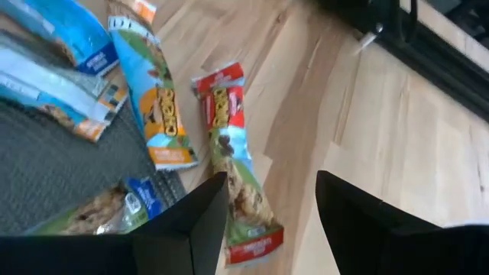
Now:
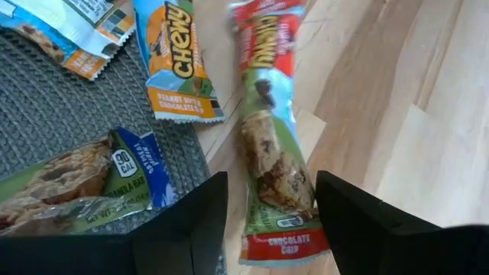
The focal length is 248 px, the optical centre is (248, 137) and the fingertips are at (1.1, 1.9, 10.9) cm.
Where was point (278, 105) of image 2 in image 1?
[236, 151]
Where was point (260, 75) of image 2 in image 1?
[221, 132]
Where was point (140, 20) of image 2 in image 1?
[133, 95]
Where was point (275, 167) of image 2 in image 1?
[240, 194]
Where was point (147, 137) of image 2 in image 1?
[146, 181]
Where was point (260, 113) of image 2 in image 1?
[225, 159]
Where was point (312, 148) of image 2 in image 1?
[264, 178]
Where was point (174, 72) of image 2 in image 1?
[165, 134]
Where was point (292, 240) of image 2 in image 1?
[259, 243]
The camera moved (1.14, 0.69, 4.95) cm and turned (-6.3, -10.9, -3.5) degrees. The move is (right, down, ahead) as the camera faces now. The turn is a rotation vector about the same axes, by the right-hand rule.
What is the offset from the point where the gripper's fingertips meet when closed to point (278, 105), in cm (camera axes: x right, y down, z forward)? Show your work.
Same point in image 1: (236, 151)
Lens distortion: small
Without the rotation = (236, 151) rotated by (6.3, 10.9, 3.5) degrees = (283, 124)
Shift in y = 124 - 105 = 19 px
Pixels from centre = 124 - 137 = -13 px
Depth = (focal length * move down - pixels from centre * move ahead) / shift = (248 * 0.69 - (-13) * 4.95) / 19 = (171.12 - (-64.35)) / 19 = 235.47 / 19 = 12.4 cm
Right of the camera = (x - centre x) * depth / focal length = (278 - 248) * 12.4 / 248 = 1.5 cm
Down from the camera = (y - centre y) * depth / focal length = (105 - 137) * 12.4 / 248 = -1.6 cm
From the fingertips = (right, down, depth) - fingertips = (1.5, -1.6, 12.4) - (1.1, 1.9, 10.9) = (0.4, -3.5, 1.5) cm
If I closed now, would that point be between the fingertips? no
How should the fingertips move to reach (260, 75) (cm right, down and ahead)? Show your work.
Same point in image 1: (221, 132)
Lens distortion: small
Without the rotation = (221, 132) rotated by (6.3, 10.9, 3.5) degrees = (270, 104)
Shift in y = 104 - 75 = 29 px
Pixels from centre = 104 - 137 = -33 px
Depth = (focal length * move down - pixels from centre * move ahead) / shift = (248 * 0.69 - (-33) * 4.95) / 29 = (171.12 - (-163.35)) / 29 = 334.47 / 29 = 11.5 cm
Right of the camera = (x - centre x) * depth / focal length = (260 - 248) * 11.5 / 248 = 0.6 cm
Down from the camera = (y - centre y) * depth / focal length = (75 - 137) * 11.5 / 248 = -2.9 cm
From the fingertips = (right, down, depth) - fingertips = (0.6, -2.9, 11.5) - (1.1, 1.9, 10.9) = (-0.5, -4.8, 0.6) cm
If I closed now, would that point be between the fingertips? no
